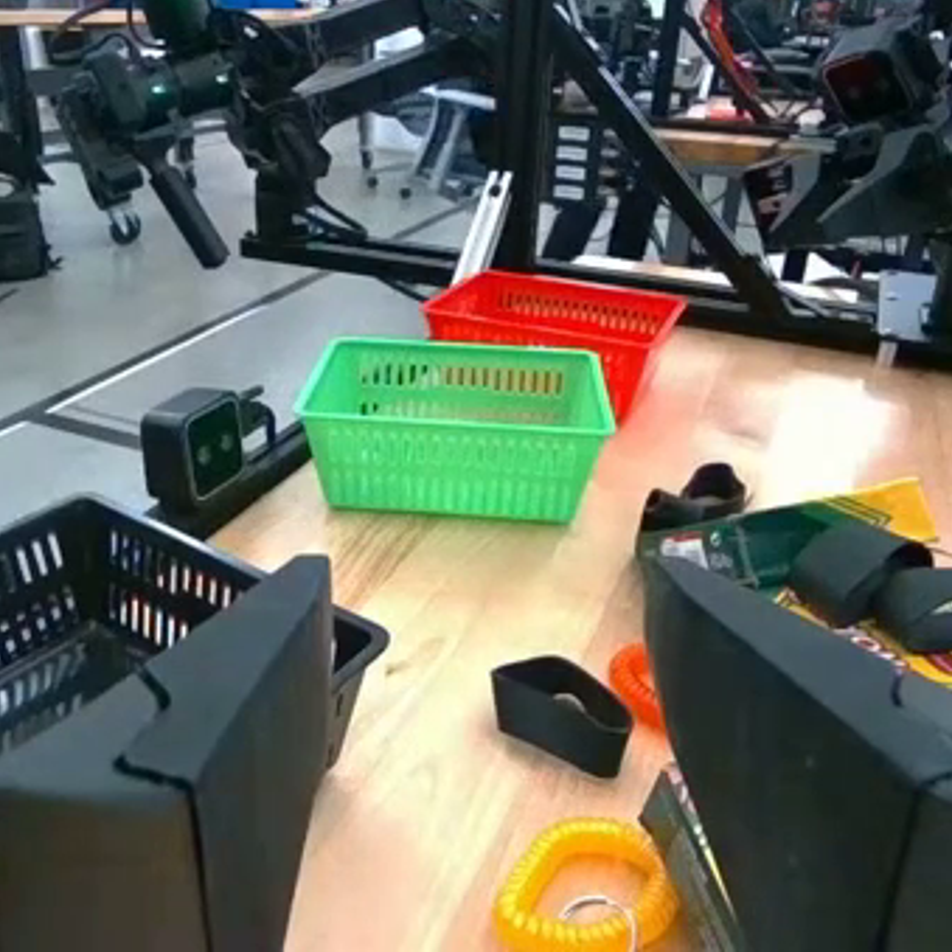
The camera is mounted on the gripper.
If the goal is to get the orange coil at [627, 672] farther from the photo's vertical midline, should I tap its left or right side?
left
To push the orange coil off the nearer of the photo's left and right edges, which side of it do I poke, right or left?
left
